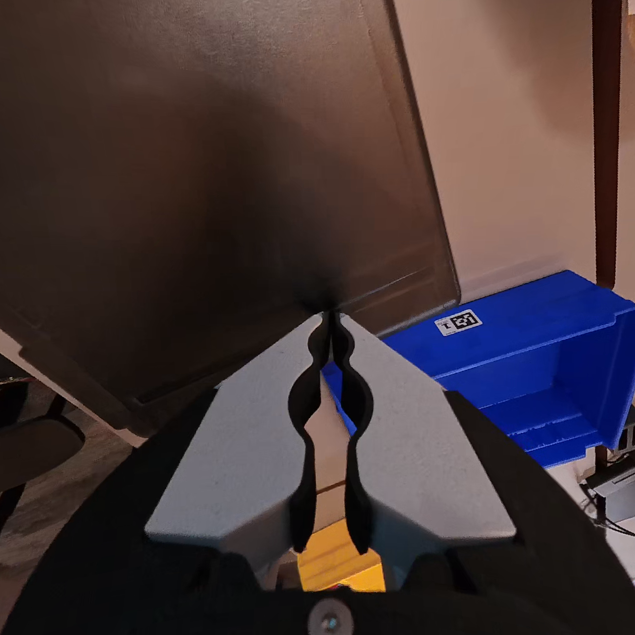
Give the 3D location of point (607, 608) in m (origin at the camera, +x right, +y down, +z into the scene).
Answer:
(0.041, 0.041, 0.050)

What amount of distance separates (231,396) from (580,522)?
0.073 m

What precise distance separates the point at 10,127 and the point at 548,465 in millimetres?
544

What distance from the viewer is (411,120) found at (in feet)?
0.403

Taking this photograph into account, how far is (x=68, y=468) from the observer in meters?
1.541

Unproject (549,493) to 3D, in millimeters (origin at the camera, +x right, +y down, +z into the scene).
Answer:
(42, 32, 67)

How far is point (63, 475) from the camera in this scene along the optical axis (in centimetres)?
156.0

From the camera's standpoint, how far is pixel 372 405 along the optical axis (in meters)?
0.089

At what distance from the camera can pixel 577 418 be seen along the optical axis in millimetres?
476

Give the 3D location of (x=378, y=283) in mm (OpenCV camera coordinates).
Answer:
(24, -12, 151)

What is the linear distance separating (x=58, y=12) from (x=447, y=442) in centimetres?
13.1

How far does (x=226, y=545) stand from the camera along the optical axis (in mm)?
60

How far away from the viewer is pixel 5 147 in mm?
113

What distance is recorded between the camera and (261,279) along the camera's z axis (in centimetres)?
14.5

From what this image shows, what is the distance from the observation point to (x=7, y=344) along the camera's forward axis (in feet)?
1.261

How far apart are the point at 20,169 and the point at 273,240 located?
7.3 cm
